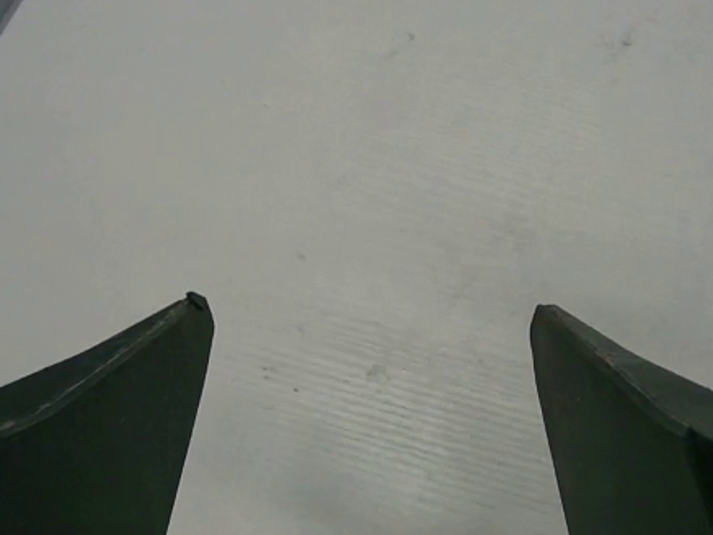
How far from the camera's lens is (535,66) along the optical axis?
0.961 feet

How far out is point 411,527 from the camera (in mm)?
227

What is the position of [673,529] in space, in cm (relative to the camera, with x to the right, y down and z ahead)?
(3.7, 3.1, 7.4)

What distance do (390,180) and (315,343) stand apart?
0.078 m

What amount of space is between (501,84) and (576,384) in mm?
210

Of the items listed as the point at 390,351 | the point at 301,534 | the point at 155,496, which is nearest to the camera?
the point at 155,496

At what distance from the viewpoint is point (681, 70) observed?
28.4 centimetres

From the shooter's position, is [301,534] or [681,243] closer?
[301,534]

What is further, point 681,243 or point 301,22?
point 301,22

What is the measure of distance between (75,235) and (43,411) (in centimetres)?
21.4

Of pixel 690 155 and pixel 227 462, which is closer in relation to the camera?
pixel 227 462

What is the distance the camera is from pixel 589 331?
0.392 ft

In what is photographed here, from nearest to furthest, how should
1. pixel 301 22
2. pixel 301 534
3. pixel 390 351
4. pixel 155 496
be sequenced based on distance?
pixel 155 496
pixel 301 534
pixel 390 351
pixel 301 22

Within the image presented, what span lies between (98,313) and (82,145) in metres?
0.084

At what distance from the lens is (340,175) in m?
0.281

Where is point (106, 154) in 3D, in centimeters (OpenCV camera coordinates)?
(-11.4, -5.2, 29.7)

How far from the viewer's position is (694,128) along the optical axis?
0.895ft

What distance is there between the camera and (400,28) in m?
0.308

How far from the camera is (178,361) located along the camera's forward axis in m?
0.133

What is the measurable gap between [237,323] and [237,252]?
0.031 metres

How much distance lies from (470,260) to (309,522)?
117mm

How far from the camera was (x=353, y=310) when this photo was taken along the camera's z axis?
25.8 centimetres

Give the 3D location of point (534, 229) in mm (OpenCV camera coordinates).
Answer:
(74, -16, 263)
